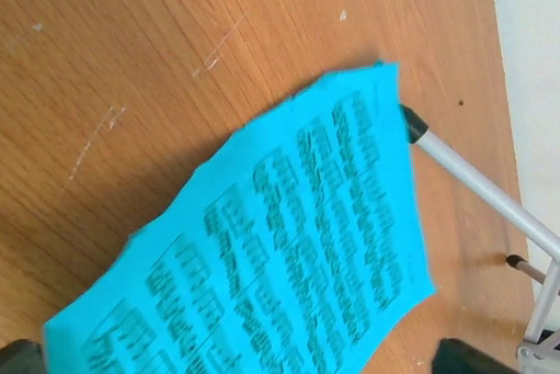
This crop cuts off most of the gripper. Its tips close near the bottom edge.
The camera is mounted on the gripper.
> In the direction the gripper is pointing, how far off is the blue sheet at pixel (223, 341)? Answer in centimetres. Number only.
8.9
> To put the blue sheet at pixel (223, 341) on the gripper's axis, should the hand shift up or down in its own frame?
down
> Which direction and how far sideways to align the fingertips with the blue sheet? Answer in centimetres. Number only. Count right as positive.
-0.6
